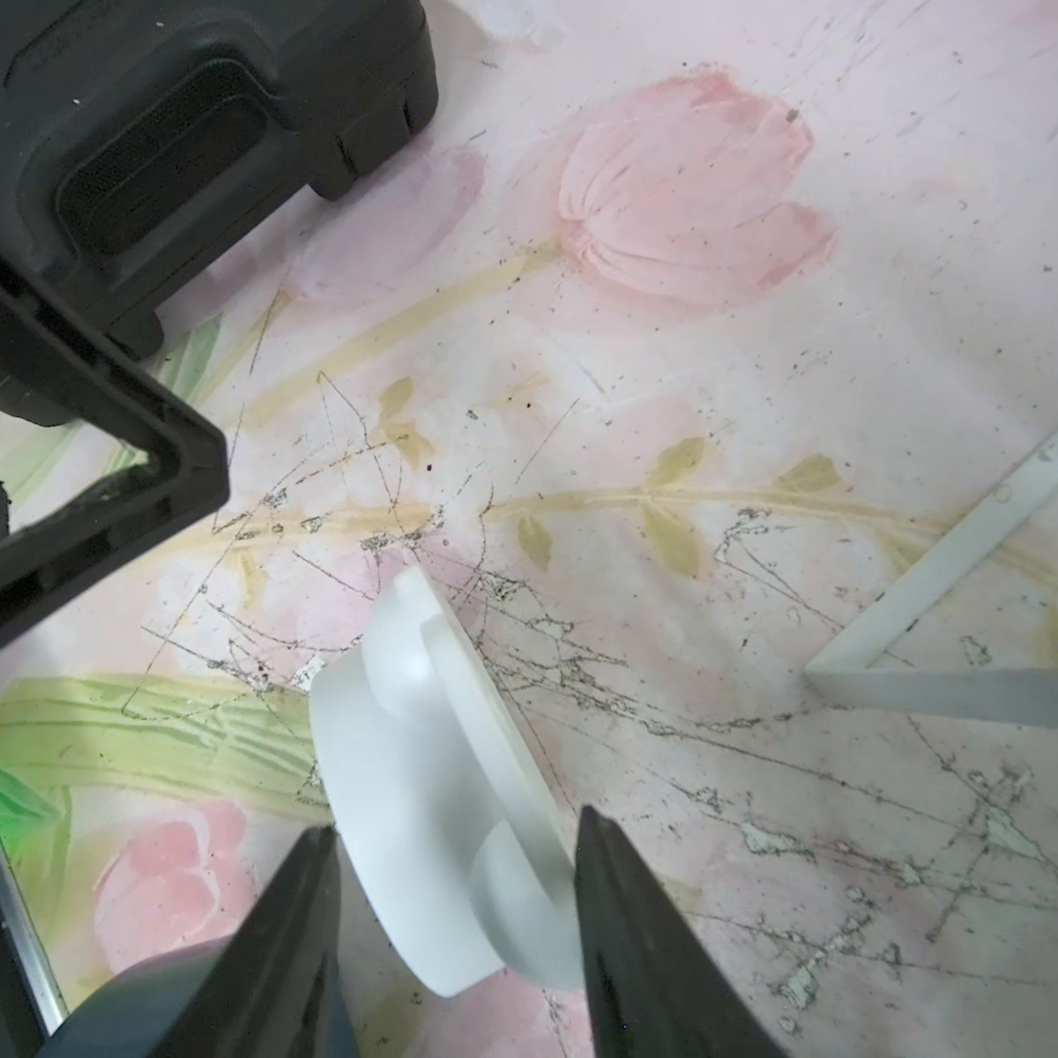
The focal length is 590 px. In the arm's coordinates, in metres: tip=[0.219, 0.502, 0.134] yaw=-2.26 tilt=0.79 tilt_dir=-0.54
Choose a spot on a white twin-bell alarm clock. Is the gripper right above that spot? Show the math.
White twin-bell alarm clock: pixel (427, 779)
Spot straight below the gripper: (470, 831)
Gap right in the image: about -0.009 m
Gap up in the image: about 0.009 m
Image right, in the arm's axes = (cos(yaw), sin(yaw)) = (cos(-2.26), sin(-2.26)) = (-0.636, -0.772)
Image up, in the arm's axes = (-sin(yaw), cos(yaw)) = (0.772, -0.636)
Move = gap right * image right + gap up * image up = -0.009 * (-0.636, -0.772) + 0.009 * (0.772, -0.636) = (0.013, 0.001) m
New position = tip + move = (0.219, 0.502) + (0.013, 0.001) = (0.232, 0.503) m
Distance to move = sqrt(0.013^2 + 0.001^2) = 0.013 m
Lined up (within 0.02 m)? 0.013 < 0.02, so yes
